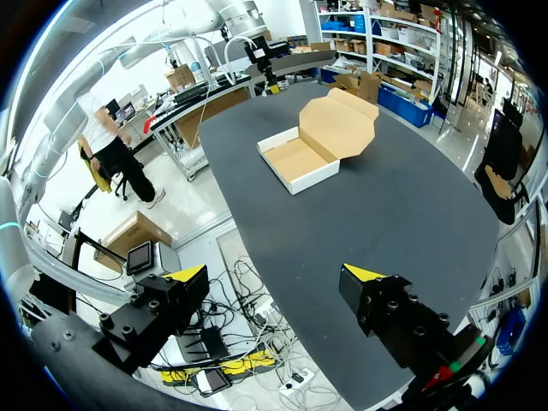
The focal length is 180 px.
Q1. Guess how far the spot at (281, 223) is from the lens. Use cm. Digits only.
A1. 38.7

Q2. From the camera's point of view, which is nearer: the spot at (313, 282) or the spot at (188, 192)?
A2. spot at (313, 282)

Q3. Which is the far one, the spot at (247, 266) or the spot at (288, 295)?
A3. spot at (247, 266)

